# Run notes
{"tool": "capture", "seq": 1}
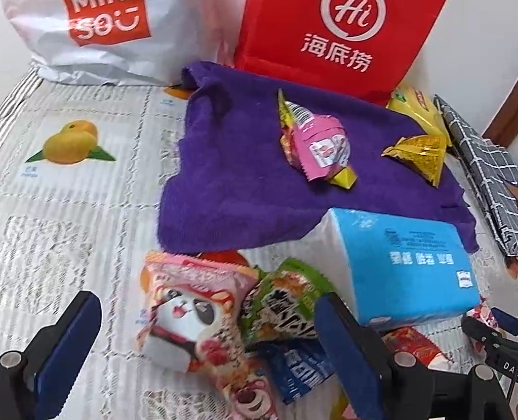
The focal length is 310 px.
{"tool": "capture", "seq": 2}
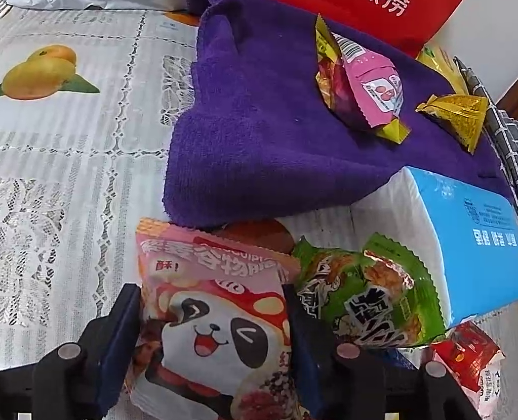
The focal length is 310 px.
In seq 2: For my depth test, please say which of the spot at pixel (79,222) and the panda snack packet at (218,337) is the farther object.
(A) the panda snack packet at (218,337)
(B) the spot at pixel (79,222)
B
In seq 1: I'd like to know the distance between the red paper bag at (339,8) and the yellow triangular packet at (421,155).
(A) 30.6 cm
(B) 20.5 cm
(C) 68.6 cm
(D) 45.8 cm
B
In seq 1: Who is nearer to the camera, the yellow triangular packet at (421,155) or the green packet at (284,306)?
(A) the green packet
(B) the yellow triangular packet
A
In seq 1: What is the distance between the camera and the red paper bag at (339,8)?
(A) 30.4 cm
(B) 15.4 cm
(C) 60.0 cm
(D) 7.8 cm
A
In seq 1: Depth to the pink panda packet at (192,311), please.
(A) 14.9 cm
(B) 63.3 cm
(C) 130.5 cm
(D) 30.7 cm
A
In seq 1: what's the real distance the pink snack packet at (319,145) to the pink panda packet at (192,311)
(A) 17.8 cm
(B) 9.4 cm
A
